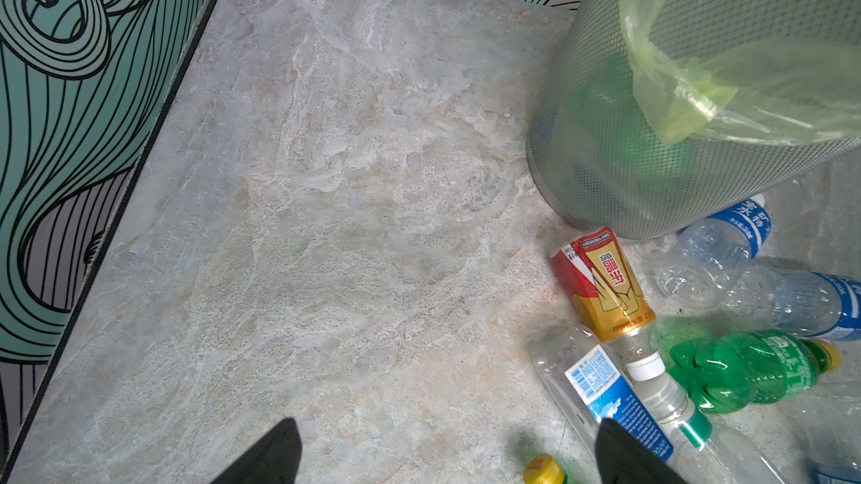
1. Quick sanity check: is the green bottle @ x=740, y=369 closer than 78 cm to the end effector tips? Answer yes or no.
yes
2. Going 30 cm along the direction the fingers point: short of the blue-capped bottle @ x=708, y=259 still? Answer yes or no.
no
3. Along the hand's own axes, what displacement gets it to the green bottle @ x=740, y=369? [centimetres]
right by 25.5 cm; down by 12.2 cm; forward by 13.8 cm
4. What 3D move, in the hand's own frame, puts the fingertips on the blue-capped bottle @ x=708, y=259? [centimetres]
right by 26.3 cm; down by 6.3 cm; forward by 21.5 cm
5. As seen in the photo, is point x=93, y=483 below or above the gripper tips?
below
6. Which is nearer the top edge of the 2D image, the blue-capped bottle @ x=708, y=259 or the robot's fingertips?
the blue-capped bottle @ x=708, y=259
